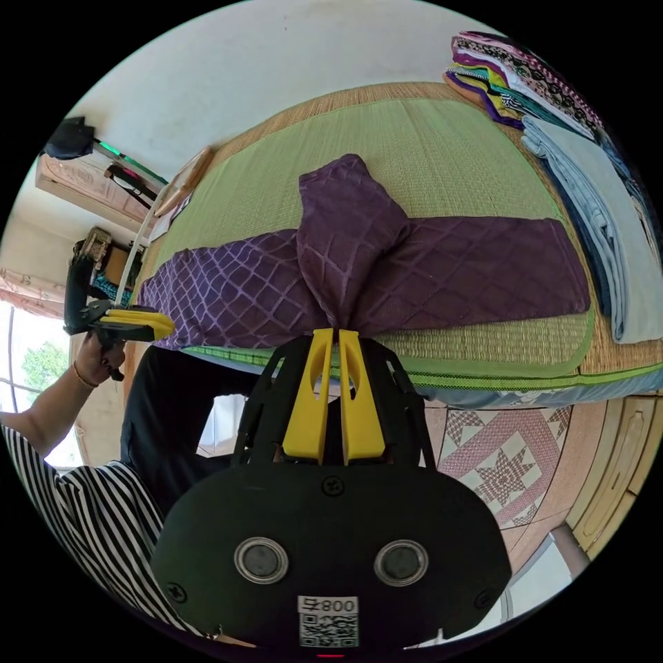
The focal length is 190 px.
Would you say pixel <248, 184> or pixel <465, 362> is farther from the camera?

pixel <248, 184>

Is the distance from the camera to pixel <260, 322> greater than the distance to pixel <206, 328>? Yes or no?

no

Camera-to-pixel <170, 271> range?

roughly 54.3 centimetres

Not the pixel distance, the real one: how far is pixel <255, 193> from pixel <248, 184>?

roughly 10.5 centimetres

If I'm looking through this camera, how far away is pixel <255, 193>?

roughly 49.8 centimetres

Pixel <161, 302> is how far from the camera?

roughly 55.2 centimetres

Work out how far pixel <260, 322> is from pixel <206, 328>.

roughly 16.8 centimetres

